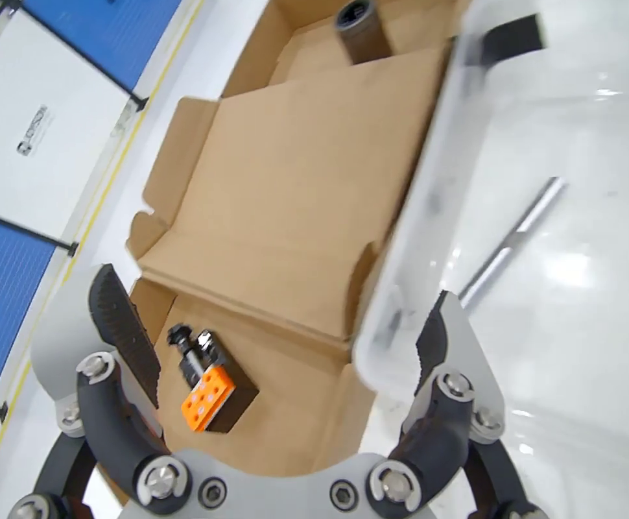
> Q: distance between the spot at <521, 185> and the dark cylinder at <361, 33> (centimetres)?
Best guess: 24.1 centimetres.
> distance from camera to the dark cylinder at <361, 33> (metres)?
Roughly 0.360 metres.
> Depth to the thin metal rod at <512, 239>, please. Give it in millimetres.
The depth is 256 millimetres.
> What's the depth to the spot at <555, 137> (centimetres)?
It's 27.4 centimetres away.
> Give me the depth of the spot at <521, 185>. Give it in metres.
Approximately 0.271 metres.
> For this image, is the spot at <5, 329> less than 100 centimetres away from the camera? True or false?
false
